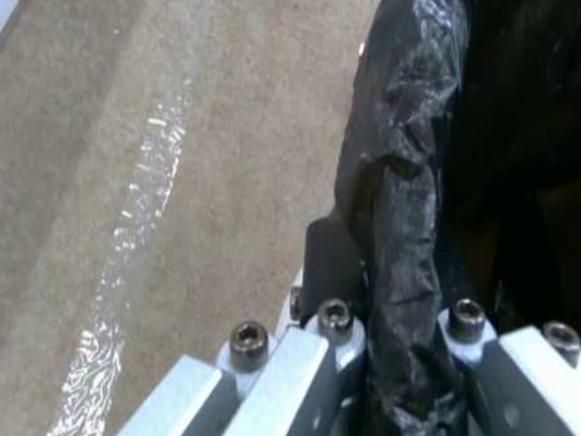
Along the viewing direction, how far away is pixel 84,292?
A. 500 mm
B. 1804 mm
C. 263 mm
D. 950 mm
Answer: A. 500 mm
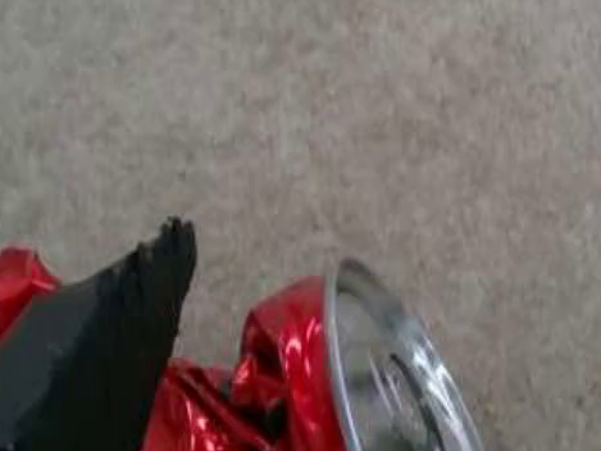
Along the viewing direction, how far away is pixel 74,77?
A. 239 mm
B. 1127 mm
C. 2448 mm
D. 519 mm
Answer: A. 239 mm
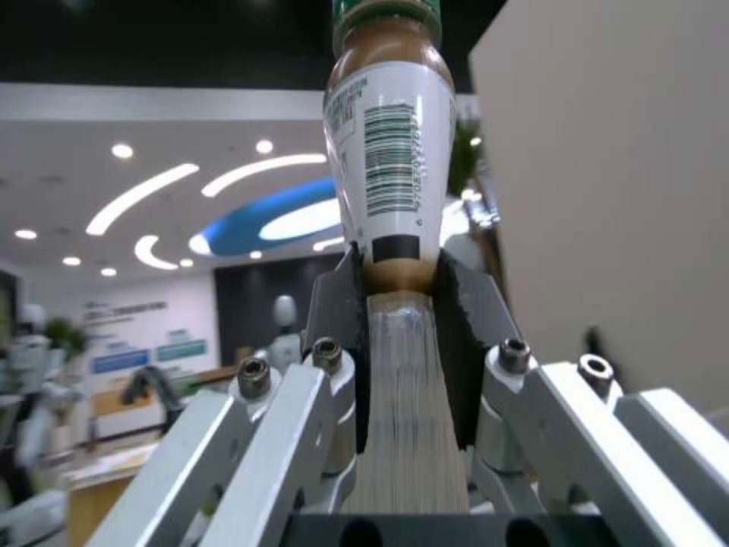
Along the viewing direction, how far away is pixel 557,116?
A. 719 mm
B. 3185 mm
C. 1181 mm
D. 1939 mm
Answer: D. 1939 mm
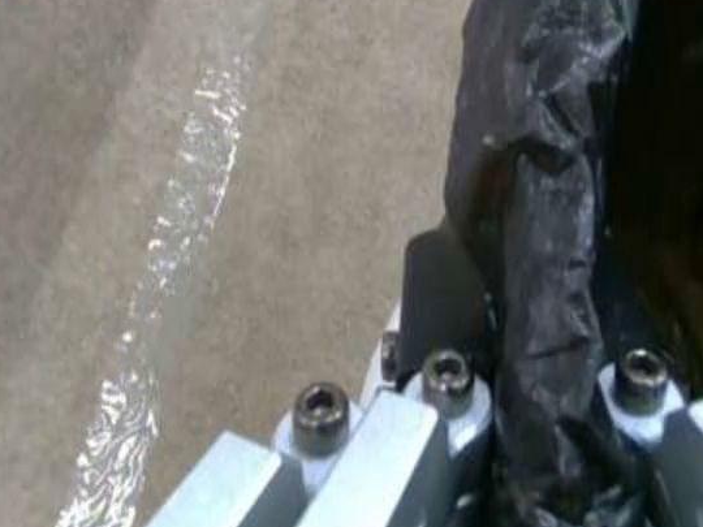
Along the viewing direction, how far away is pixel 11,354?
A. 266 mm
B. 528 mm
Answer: B. 528 mm
